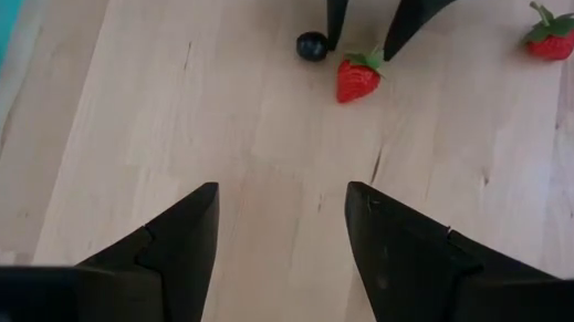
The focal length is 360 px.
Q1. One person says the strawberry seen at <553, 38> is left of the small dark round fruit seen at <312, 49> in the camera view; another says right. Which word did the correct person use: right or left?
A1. right

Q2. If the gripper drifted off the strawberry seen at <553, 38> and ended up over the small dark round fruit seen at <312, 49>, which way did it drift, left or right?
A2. left

